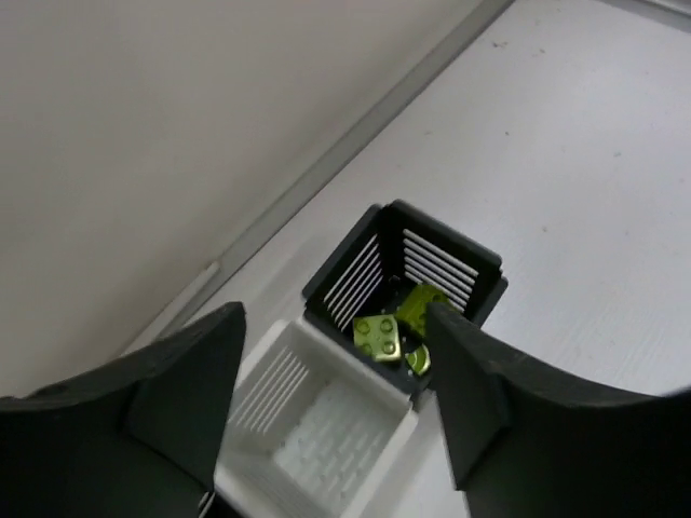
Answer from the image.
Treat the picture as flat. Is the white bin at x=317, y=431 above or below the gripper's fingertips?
Below
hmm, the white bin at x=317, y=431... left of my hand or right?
Left
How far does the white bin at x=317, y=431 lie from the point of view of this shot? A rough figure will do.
Approx. 292 mm
